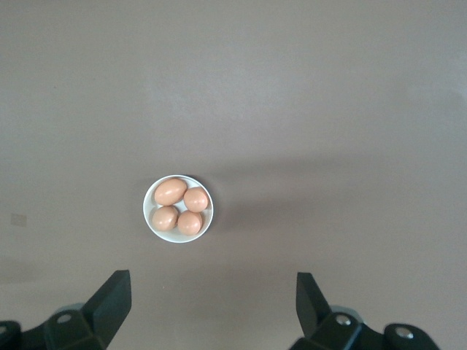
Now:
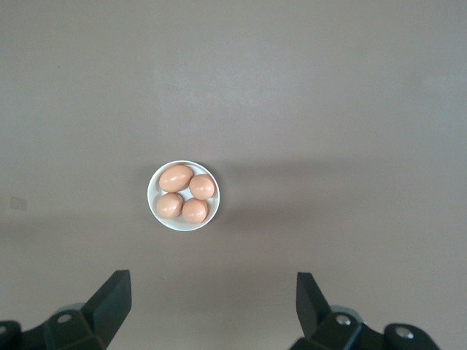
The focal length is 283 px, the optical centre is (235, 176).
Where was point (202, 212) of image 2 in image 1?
[197, 224]
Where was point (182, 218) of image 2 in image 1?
[177, 230]
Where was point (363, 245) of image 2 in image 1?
[354, 251]
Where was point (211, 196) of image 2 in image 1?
[206, 208]
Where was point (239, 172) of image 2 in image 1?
[232, 184]
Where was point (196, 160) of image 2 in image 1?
[190, 173]
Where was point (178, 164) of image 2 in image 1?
[172, 178]
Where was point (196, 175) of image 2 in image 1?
[190, 188]
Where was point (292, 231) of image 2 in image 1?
[285, 239]
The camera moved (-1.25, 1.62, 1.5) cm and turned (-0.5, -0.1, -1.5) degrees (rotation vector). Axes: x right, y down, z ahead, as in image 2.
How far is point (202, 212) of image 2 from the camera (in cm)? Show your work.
Same point in image 1: (197, 224)
Lens distortion: small
Without the rotation = (197, 224) rotated by (0.5, 0.1, 1.5) degrees = (196, 220)
Disparity in y = 220 - 212 = 8 px, too small to triangulate
Depth by eye ≈ 46.5 cm
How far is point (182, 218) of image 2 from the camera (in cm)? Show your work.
Same point in image 1: (177, 230)
Lens distortion: small
Without the rotation = (177, 230) rotated by (0.5, 0.1, 1.5) degrees = (176, 226)
Disparity in y = 226 - 218 = 8 px, too small to triangulate
Depth by eye ≈ 48.0 cm
